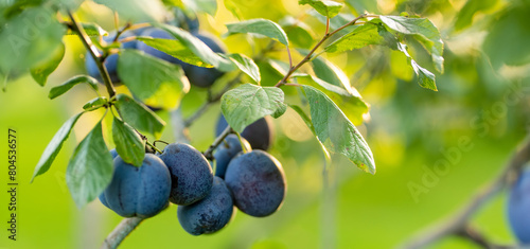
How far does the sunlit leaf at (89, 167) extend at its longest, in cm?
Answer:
4.7 cm.
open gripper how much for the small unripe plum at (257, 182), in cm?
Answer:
3.7 cm.
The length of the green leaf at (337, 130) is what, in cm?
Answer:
6.5 cm.
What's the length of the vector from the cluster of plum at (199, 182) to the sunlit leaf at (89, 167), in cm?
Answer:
8.1 cm.
